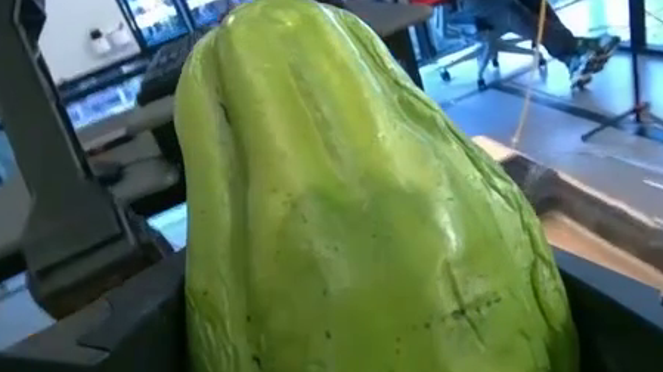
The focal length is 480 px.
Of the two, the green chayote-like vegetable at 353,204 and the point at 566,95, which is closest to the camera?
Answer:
The closer one is the green chayote-like vegetable at 353,204.
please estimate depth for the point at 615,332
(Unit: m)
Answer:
The camera is 0.073m from the point at 615,332.
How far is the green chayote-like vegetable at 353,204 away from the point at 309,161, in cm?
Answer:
Approximately 1.0cm.
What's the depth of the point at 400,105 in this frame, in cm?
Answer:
I'd say 8.3cm.
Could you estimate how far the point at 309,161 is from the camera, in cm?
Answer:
Roughly 7.5cm from the viewpoint.
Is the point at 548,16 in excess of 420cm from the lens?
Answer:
No
